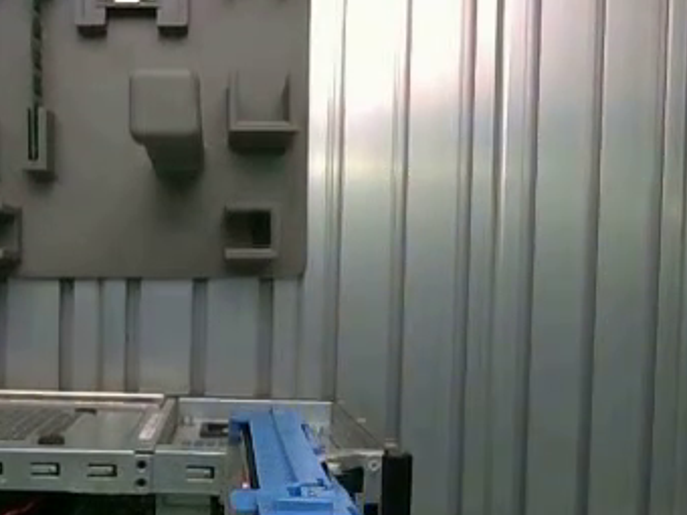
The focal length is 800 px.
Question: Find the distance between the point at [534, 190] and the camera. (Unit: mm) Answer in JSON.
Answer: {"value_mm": 508}

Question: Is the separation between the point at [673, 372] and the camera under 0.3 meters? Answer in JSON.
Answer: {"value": false}

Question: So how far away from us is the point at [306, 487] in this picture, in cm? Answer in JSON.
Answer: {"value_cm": 16.8}

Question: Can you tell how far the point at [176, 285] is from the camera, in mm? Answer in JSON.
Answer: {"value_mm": 470}

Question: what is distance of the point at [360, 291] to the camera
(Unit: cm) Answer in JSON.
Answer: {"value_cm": 48.8}

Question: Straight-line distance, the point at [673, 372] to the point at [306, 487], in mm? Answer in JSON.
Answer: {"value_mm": 406}

